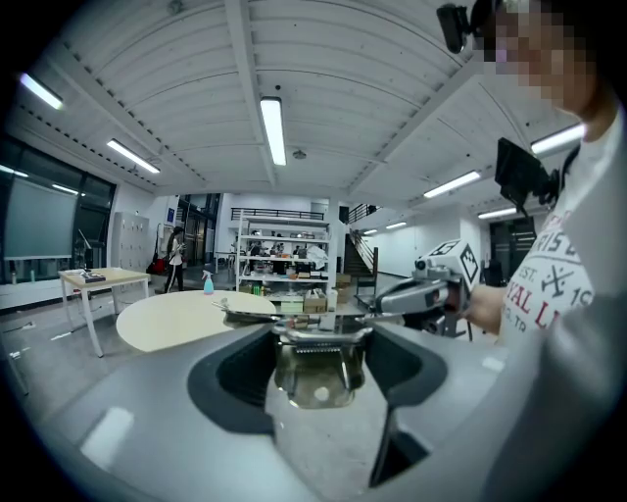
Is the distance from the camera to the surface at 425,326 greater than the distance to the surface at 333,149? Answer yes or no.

no

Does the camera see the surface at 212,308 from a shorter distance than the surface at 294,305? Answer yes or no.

yes

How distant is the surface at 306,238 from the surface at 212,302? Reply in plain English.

In the real scene, the surface at 212,302 and the surface at 306,238 are separated by 2.15 m, point to point.

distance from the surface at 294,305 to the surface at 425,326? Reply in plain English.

The real-world distance between the surface at 294,305 and the surface at 425,326 is approximately 2.56 m.

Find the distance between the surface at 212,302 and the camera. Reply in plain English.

The surface at 212,302 appears at a camera distance of 0.83 m.

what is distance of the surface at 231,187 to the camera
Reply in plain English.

The depth of the surface at 231,187 is 3.02 m.

